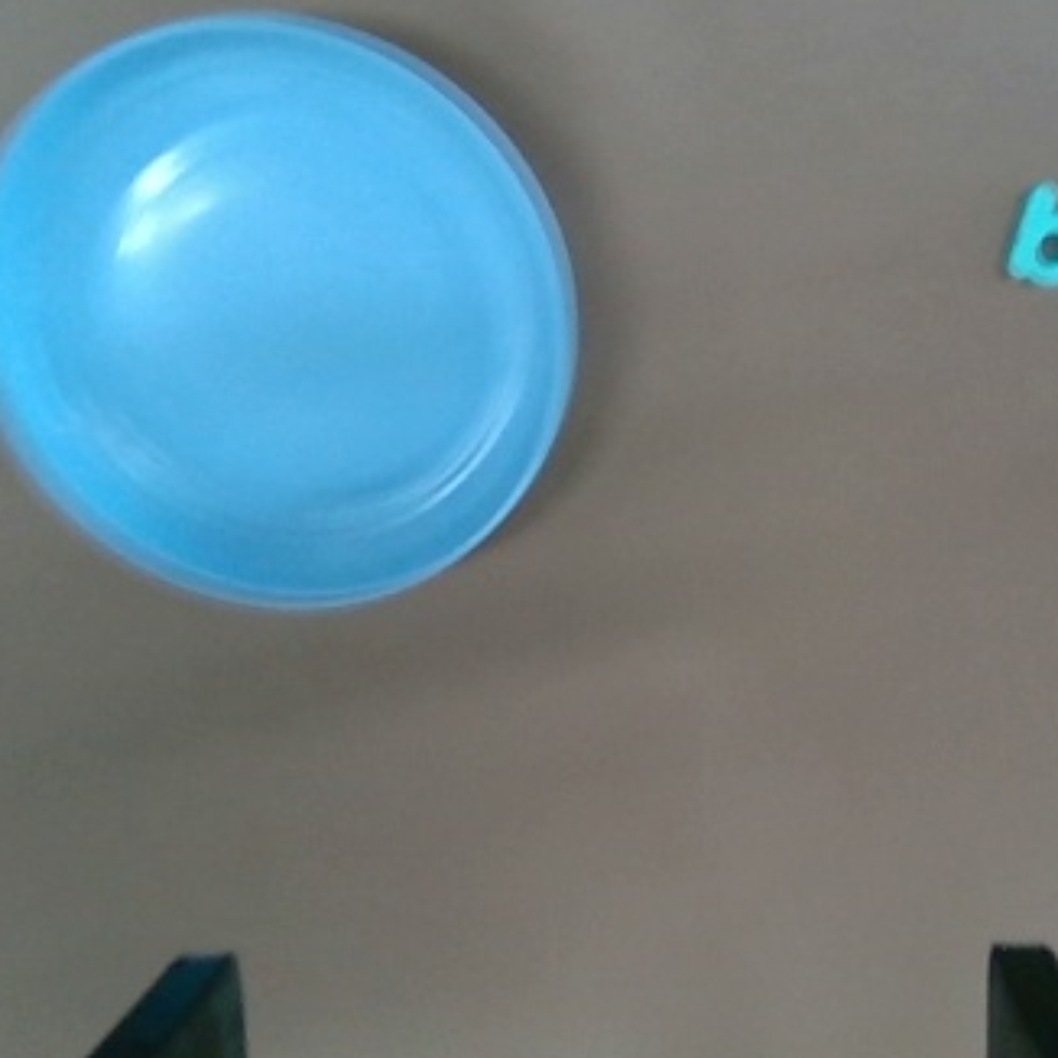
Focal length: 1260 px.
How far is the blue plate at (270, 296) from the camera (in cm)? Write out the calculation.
True span ~ 20.2 cm
Edge pixels: (139, 565), (398, 48)
Span in pixels = sqrt((398 - 139)**2 + (565 - 48)**2) = 578 px
Depth = focal length * true span / span in pixels = 1260 * 20.2 / 578 = 44.0 cm
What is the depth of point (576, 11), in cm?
40.9
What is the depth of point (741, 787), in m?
0.507
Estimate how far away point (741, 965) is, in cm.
53.6
